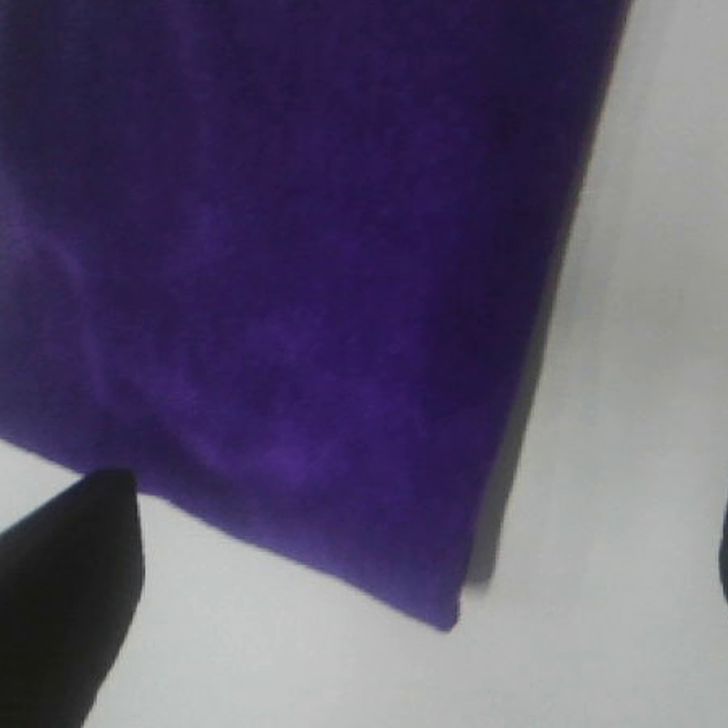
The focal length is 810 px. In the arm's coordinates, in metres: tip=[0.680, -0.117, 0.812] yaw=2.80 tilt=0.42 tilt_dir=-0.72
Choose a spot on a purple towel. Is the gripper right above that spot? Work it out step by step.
Purple towel: pixel (273, 178)
Going straight down, the gripper lands at: (536, 392)
Error right in the image ≈ -0.067 m
Error up in the image ≈ 0.046 m
Image right, in the arm's axes = (cos(yaw), sin(yaw)) = (cos(2.80), sin(2.80)) = (-0.942, 0.335)
Image up, in the arm's axes = (-sin(yaw), cos(yaw)) = (-0.335, -0.942)
Move = error right * image right + error up * image up = -0.067 * (-0.942, 0.335) + 0.046 * (-0.335, -0.942) = (0.048, -0.066) m
New position = tip + move = (0.680, -0.117) + (0.048, -0.066) = (0.728, -0.183) m
Distance to move = sqrt(0.048^2 + (-0.066)^2) = 0.082 m
Lined up (within 0.02 m)? 0.082 >= 0.02, so no
